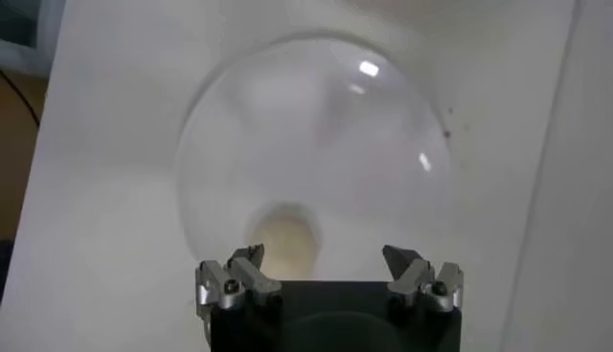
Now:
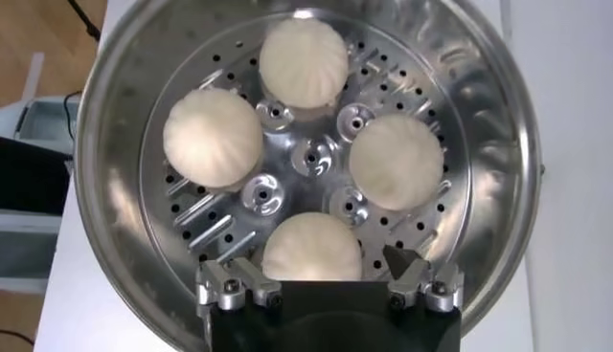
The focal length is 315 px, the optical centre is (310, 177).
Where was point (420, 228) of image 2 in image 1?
out of view
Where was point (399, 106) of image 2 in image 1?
out of view
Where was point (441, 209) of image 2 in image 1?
out of view
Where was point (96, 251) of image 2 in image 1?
out of view
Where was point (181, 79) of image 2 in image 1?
out of view
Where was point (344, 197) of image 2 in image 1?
out of view
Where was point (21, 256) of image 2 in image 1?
out of view
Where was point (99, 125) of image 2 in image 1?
out of view
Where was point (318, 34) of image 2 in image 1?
out of view
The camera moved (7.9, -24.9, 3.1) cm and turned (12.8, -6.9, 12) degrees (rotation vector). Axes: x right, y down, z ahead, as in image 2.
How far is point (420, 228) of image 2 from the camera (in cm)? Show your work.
Match in image 1: out of view, so can't triangulate
Estimated depth: about 27.0 cm
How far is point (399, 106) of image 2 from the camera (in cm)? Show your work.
Match in image 1: out of view, so can't triangulate
Estimated depth: about 29.1 cm
